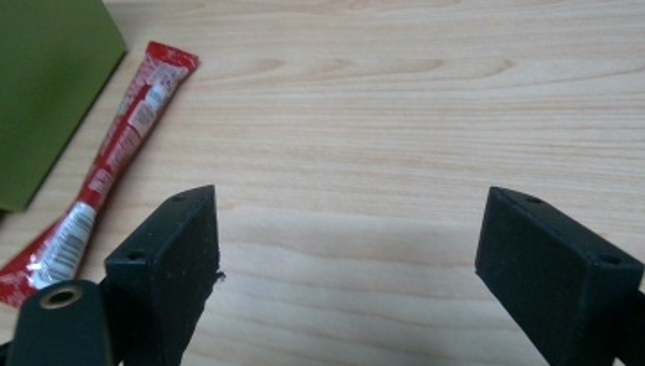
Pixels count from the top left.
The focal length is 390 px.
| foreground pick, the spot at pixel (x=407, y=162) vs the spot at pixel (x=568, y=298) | spot at pixel (x=568, y=298) |
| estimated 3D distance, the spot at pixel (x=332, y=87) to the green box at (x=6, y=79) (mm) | 142 |
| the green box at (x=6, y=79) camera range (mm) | 156 |
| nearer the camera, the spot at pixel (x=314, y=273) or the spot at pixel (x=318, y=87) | spot at pixel (x=314, y=273) |
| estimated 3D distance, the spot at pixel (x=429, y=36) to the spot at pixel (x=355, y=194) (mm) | 110 |
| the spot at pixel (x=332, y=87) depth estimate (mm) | 199 |
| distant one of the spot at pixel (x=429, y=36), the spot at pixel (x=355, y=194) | spot at pixel (x=429, y=36) |
